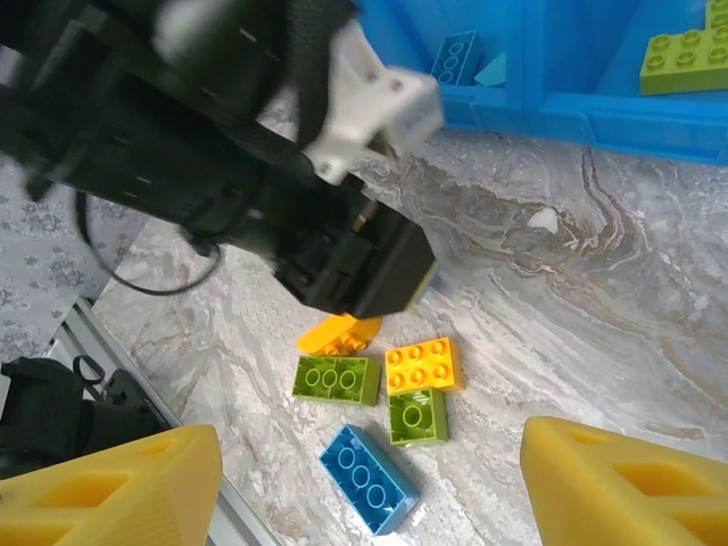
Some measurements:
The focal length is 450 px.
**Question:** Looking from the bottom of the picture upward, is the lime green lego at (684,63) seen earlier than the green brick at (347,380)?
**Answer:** no

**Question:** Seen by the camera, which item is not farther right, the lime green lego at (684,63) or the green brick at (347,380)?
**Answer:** the green brick

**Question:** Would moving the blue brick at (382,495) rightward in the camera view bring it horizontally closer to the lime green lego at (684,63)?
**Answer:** yes

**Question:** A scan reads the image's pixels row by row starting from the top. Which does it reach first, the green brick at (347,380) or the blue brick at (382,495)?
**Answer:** the green brick

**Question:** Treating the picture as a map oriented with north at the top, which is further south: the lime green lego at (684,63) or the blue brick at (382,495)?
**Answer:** the blue brick

